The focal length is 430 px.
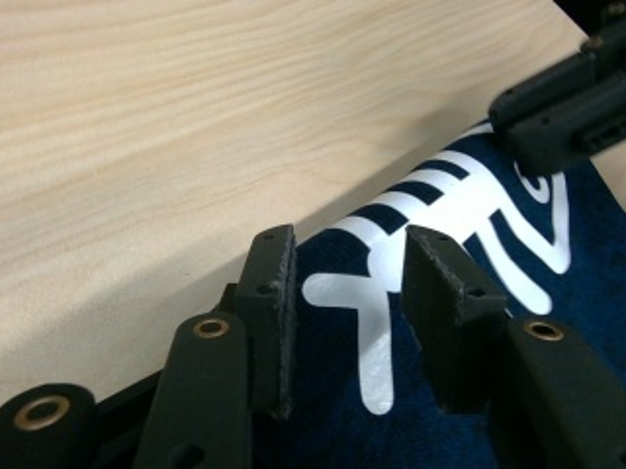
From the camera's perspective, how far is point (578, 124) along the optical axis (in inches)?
5.74

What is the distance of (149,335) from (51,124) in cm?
8.6

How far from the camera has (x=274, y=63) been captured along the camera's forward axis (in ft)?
0.681

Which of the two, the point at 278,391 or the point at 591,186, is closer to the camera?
the point at 278,391

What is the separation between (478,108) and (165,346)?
0.721 ft

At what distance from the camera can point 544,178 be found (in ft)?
0.580

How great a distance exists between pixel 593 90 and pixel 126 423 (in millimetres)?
167

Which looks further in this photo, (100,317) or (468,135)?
(468,135)

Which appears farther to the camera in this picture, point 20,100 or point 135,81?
point 135,81

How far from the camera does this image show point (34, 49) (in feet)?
0.534

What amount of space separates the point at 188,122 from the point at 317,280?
0.107 metres

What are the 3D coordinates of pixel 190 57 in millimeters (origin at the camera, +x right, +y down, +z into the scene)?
(-55, -79, 190)

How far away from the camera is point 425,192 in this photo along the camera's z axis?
0.143 meters

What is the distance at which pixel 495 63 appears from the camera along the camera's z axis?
285mm

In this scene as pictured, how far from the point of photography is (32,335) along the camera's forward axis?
0.121m

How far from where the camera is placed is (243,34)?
0.684ft

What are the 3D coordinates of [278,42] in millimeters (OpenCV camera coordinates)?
(-17, -98, 216)
